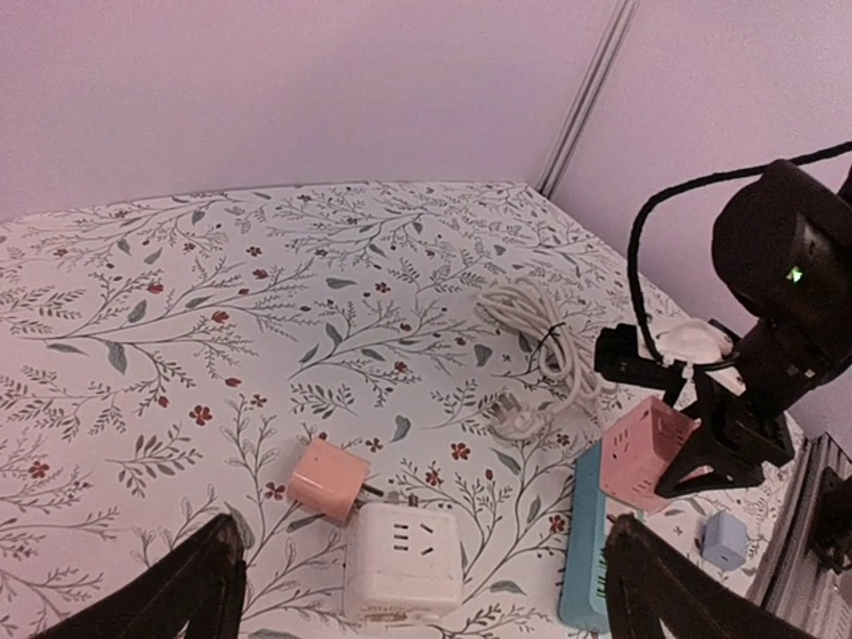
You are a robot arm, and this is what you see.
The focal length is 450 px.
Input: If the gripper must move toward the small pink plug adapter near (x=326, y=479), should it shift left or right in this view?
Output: left
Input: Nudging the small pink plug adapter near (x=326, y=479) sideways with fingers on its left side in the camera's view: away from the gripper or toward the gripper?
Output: toward the gripper
